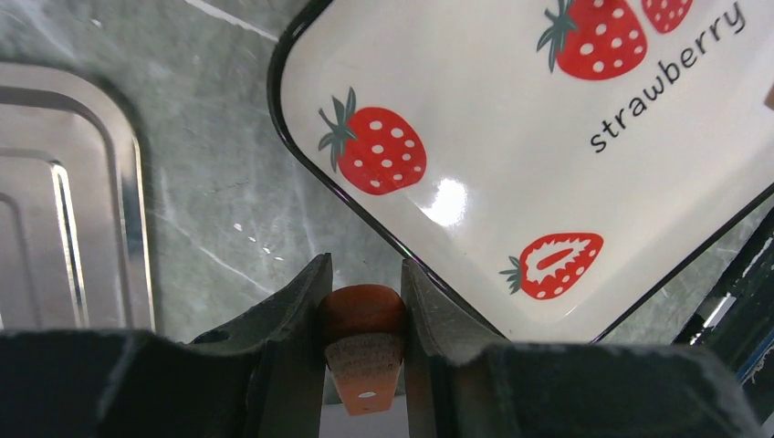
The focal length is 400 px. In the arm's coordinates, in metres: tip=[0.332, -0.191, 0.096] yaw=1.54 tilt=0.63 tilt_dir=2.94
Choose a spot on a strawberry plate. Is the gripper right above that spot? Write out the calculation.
Strawberry plate: pixel (538, 134)
Spot straight below the gripper: (369, 267)
Gap right in the picture ≈ 0.104 m
Gap up in the picture ≈ 0.045 m
Picture right, in the arm's axes = (cos(yaw), sin(yaw)) = (cos(1.54), sin(1.54)) = (0.031, 1.000)
Picture up, in the arm's axes = (-sin(yaw), cos(yaw)) = (-1.000, 0.031)
Move = gap right × picture right + gap up × picture up = 0.104 × (0.031, 1.000) + 0.045 × (-1.000, 0.031) = (-0.042, 0.105) m
Target = tip + move = (0.332, -0.191) + (-0.042, 0.105) = (0.290, -0.086) m
Distance to move = √((-0.042)² + 0.105²) = 0.113 m
Lined up (within 0.02 m)? 0.113 ≥ 0.02, so no
